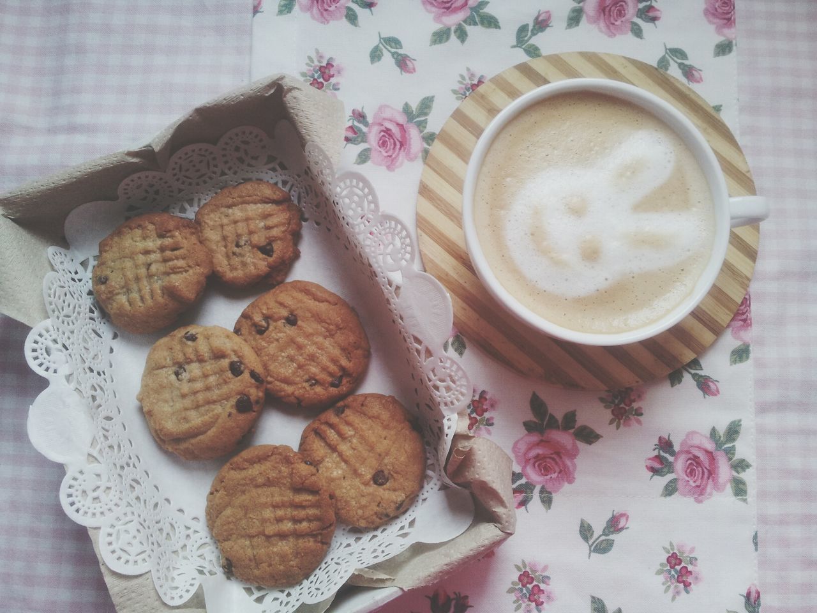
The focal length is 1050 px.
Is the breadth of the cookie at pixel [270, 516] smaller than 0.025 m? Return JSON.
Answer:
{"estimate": false}
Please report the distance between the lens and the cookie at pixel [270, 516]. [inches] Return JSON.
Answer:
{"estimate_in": 16}
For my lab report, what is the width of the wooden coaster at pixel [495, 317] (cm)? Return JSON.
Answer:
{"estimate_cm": 14}
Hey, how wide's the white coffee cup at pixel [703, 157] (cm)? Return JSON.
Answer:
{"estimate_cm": 10}
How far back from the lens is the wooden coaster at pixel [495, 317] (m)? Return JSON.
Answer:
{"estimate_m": 0.43}
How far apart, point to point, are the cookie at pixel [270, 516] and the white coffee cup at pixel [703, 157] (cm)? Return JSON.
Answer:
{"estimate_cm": 22}
